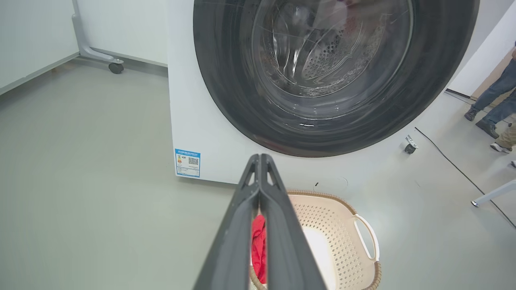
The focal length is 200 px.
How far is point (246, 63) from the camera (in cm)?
37.6
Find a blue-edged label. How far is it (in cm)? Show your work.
Location: (187, 158)
Opposite edges: (176, 163), (199, 163)
Size in pixels = 199 - 176 = 23 px
Real size ≈ 6.8 cm
Depth = focal length · real size / size in pixels = 200 · 6.8 / 23 = 59.1 cm
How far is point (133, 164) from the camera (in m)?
0.62
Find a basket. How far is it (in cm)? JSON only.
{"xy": [350, 269], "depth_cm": 47.2}
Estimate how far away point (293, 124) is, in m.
0.45
